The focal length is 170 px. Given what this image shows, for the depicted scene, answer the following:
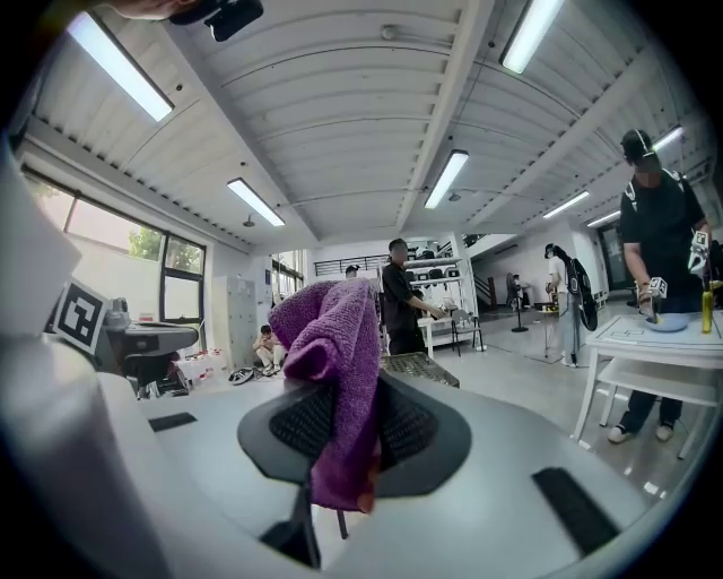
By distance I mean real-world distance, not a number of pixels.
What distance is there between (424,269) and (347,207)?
2179 millimetres

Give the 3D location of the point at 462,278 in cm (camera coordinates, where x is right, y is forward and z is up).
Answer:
(218.8, 332.1, 14.3)

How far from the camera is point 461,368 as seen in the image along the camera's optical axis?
2206 mm

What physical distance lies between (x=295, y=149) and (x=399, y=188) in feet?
5.652

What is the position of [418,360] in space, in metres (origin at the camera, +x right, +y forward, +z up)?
(0.428, 1.153, -0.545)

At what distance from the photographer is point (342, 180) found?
230.5cm

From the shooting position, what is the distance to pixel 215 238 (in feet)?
9.404

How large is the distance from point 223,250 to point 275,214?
78.68 inches

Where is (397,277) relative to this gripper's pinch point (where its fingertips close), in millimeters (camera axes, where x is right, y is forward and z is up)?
(350, 1446, 126)

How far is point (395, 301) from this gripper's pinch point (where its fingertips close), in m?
1.501

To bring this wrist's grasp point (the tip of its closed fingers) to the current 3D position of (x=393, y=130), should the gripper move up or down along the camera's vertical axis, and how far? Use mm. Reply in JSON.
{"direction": "up", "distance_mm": 1771}

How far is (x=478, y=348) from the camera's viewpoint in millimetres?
2730

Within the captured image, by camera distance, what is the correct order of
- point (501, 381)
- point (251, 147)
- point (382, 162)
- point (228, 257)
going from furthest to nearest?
point (228, 257) → point (382, 162) → point (501, 381) → point (251, 147)

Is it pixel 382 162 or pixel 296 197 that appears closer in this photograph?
pixel 382 162

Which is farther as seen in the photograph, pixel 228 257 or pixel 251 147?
pixel 228 257

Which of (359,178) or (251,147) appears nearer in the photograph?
(251,147)

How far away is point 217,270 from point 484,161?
519.7 centimetres

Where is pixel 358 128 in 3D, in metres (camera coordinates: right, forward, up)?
(-0.012, 1.453, 1.687)

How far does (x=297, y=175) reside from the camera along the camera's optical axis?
2.066 m

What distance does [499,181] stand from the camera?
225.1 cm

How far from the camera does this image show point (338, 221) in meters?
3.557

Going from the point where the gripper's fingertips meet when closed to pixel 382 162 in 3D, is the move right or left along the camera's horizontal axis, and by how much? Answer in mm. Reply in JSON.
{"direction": "right", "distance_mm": 311}

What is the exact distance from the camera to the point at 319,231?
12.824 ft

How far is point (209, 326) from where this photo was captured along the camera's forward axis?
8.843ft

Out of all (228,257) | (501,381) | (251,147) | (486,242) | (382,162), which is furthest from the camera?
(486,242)

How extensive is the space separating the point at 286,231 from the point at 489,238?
5.664 m

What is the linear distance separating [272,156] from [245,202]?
115.2 cm
